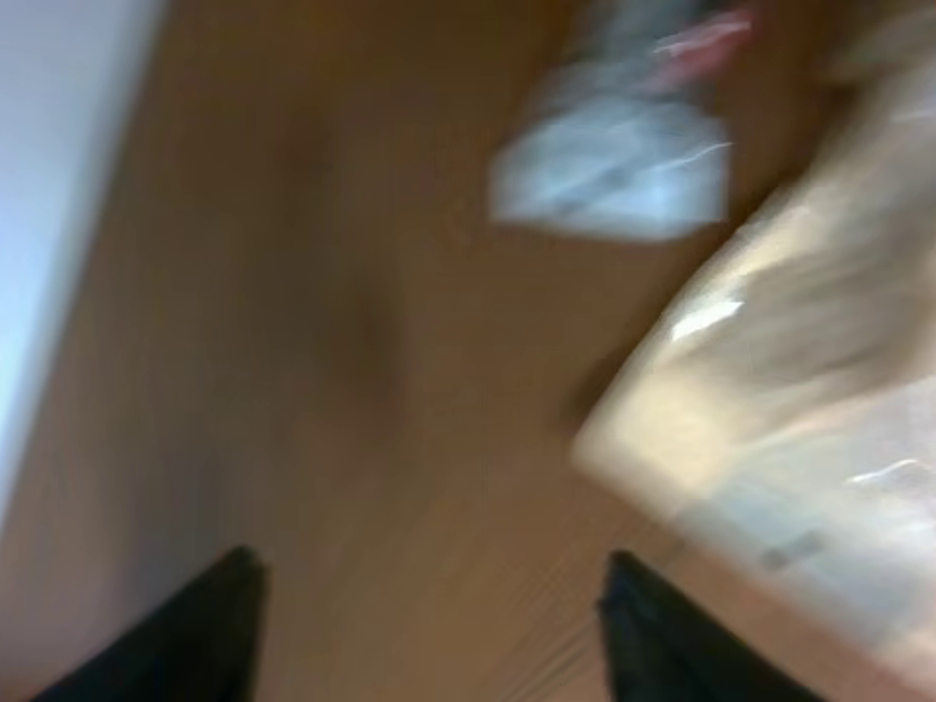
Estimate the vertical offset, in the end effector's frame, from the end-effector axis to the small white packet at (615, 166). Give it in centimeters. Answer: Shift 3.2 centimeters up.
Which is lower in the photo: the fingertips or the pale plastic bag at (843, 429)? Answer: In the photo, the fingertips appear lower than the pale plastic bag at (843, 429).
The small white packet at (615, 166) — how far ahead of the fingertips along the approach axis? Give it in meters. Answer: About 0.193 meters along the axis.
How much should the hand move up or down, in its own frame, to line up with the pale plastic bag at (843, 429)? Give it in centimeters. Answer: It's 4.3 centimeters down.
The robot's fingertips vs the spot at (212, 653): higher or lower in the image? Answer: The robot's fingertips are higher in the image.
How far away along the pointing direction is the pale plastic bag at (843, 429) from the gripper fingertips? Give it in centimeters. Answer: Around 11.3 centimeters to go.
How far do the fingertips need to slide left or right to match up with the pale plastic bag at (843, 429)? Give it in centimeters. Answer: Maybe 14.1 centimeters to the right.
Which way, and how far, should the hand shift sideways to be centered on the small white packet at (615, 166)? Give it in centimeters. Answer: Should be 7.4 centimeters to the right.
